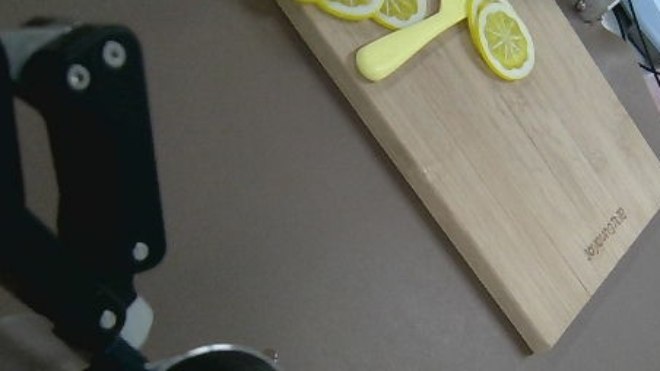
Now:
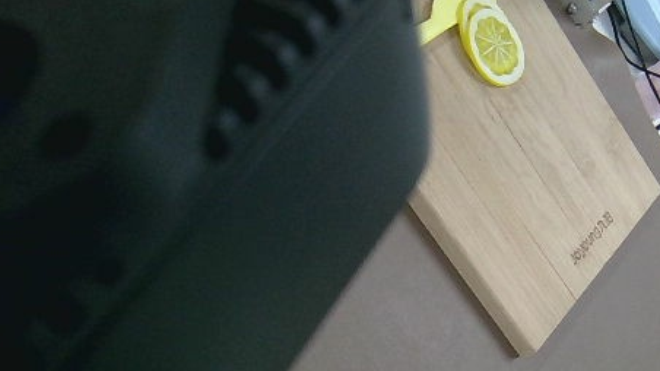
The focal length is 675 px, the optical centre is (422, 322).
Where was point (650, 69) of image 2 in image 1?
[659, 70]
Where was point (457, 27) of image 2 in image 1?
[466, 20]
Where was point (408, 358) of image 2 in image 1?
[420, 354]
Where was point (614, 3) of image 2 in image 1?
[621, 3]
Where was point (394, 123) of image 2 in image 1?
moved
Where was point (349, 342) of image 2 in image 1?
[360, 337]
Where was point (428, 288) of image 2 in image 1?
[440, 283]
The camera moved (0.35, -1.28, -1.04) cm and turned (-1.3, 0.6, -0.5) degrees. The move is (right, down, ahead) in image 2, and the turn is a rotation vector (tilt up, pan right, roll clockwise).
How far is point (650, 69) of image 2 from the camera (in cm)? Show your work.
Match in image 1: (659, 70)
Lens distortion: small
Corrected for the turn = (659, 70) rotated by (1.3, -0.6, 0.5) degrees = (655, 55)
Shift in y = 55 - 69 = -14 px
Pixels from centre = 55 - 322 = -267 px
Depth = (focal length * move down - pixels from centre * move ahead) / shift = (675 * (-1.28) - (-267) * (-1.04)) / (-14) = (-864 - 277.68) / (-14) = -1141.68 / (-14) = 81.5 cm
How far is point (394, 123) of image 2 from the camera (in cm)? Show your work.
Match in image 1: it moved, so can't triangulate
Estimated depth ~ 8.3 cm
